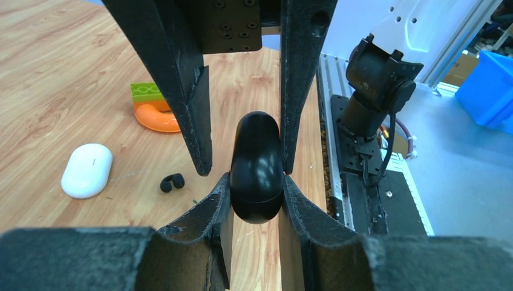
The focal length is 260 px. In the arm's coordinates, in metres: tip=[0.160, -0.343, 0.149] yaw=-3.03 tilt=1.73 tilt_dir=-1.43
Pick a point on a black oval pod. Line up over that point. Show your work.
Black oval pod: pixel (257, 178)
Spot straight below the gripper: (258, 178)
Offset right in the picture ~ -0.006 m
Offset up in the picture ~ -0.026 m
Picture right, in the arm's axes = (cos(yaw), sin(yaw)) = (cos(-3.03), sin(-3.03)) = (-0.994, -0.111)
Picture up, in the arm's axes = (-sin(yaw), cos(yaw)) = (0.111, -0.994)
Move = offset right * picture right + offset up * picture up = -0.006 * (-0.994, -0.111) + (-0.026) * (0.111, -0.994) = (0.003, 0.027) m
New position = tip + move = (0.160, -0.343) + (0.003, 0.027) = (0.163, -0.316) m
Distance to move = sqrt(0.003**2 + 0.027**2) = 0.027 m
Lined up to begin with (within 0.02 m)? 0.027 >= 0.02, so no
